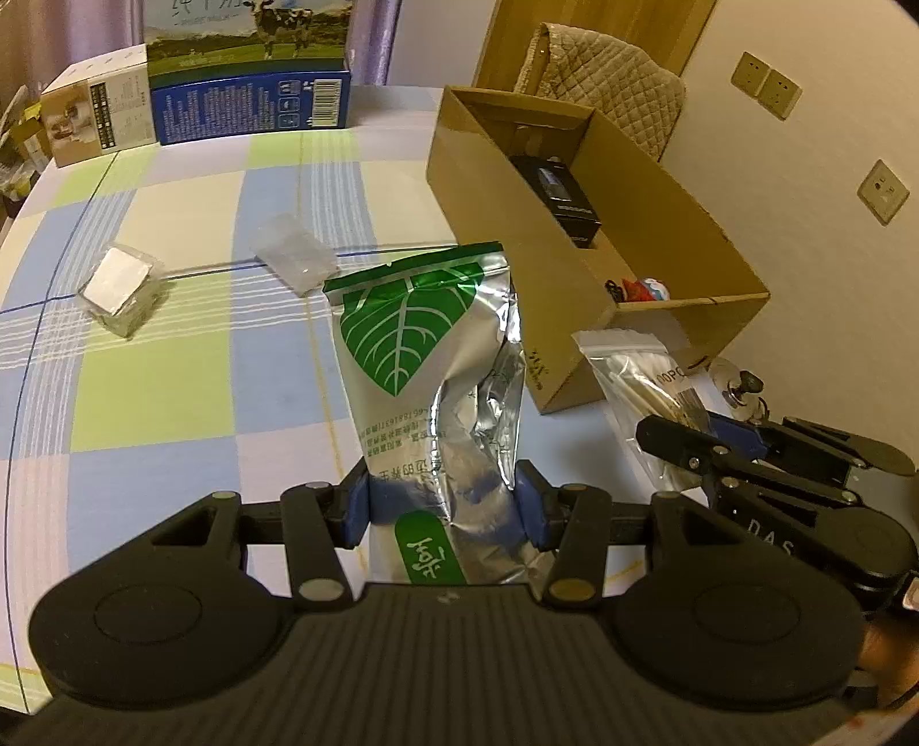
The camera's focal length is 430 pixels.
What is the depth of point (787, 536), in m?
0.094
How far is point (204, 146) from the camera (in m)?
0.459
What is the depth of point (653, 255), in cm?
43.9
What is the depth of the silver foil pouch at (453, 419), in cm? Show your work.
Physical span ≈ 5.6 cm
Endpoints: (358, 435), (519, 409)
Span in the image = √((519 - 358)² + (435 - 409)²) = 163 px
Distance from the camera = focal length · physical span / span in the image = 430 · 5.6 / 163 = 14.8 cm
